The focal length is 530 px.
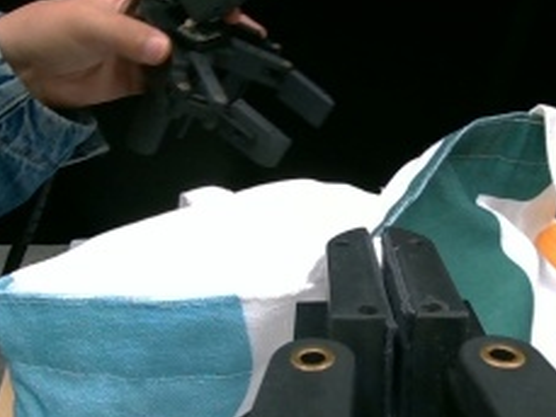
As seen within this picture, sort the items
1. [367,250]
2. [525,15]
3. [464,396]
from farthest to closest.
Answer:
[525,15], [367,250], [464,396]

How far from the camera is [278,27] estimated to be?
3.525ft

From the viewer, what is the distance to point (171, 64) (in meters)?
0.318

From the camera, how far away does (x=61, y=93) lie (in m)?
0.371

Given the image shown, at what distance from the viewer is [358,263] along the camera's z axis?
9.5 centimetres

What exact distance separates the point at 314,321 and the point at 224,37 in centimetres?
30.9

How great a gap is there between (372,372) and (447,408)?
0.48 inches

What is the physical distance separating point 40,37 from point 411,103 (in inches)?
38.67

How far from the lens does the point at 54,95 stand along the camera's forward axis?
371 millimetres

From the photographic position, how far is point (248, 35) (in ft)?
1.274

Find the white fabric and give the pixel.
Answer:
(219, 246)

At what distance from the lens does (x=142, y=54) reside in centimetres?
31.8

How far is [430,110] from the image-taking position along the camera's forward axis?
4.009 feet

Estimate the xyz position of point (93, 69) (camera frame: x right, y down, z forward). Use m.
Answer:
(-0.120, -0.092, 0.367)

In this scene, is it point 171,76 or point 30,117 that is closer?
point 171,76

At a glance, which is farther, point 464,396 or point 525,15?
point 525,15

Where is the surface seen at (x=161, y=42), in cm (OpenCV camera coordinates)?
(-6.5, -9.5, 31.5)
